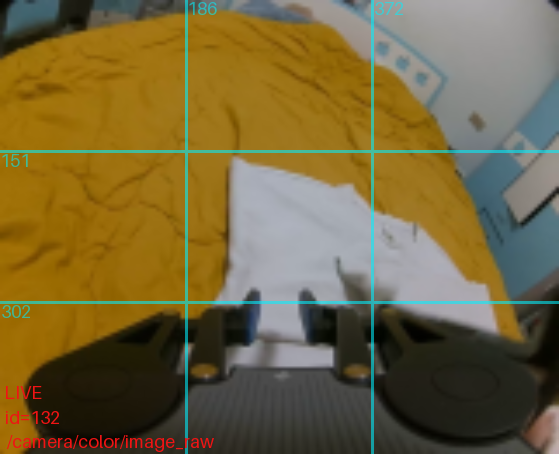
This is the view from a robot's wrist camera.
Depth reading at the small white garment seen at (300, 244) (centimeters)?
Approximately 27.9 cm.

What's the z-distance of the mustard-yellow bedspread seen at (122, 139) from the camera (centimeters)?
Approximately 25.3 cm.

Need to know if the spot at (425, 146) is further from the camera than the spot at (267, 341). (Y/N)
Y.

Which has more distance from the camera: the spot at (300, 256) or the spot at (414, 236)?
The spot at (414, 236).

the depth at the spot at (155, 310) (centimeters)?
Approximately 17.0 cm.

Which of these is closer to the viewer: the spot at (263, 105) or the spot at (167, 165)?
The spot at (167, 165).

